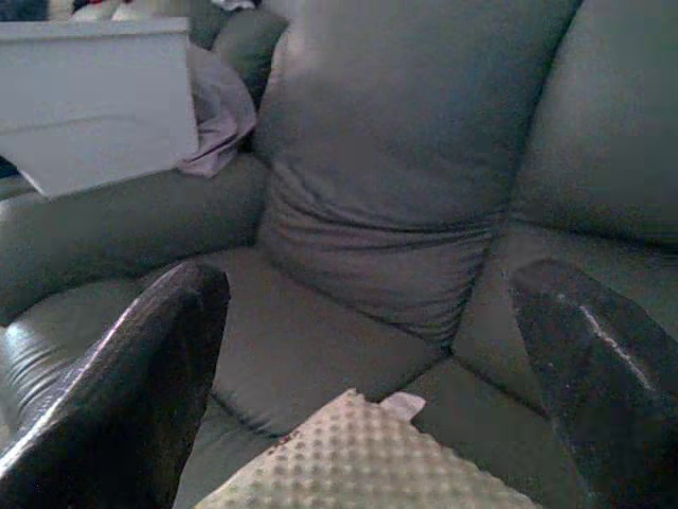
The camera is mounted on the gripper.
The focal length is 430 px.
Input: Is it the case that the spot at pixel (320, 41) lies farther from the camera than the spot at pixel (571, 365)?
Output: Yes.
Input: Depth to the spot at pixel (288, 188), please.
Output: The distance from the camera to the spot at pixel (288, 188) is 0.835m.
Input: Is it the case that the spot at pixel (622, 115) is closer to the camera than the spot at pixel (322, 237)?
Output: Yes.
Input: Depth of the spot at pixel (68, 124) from the viewer?
Output: The distance between the lens and the spot at pixel (68, 124) is 0.771m.
Input: how far between the spot at pixel (56, 190) and the spot at pixel (571, 365)
Output: The distance separating the spot at pixel (56, 190) and the spot at pixel (571, 365) is roughly 0.926m.
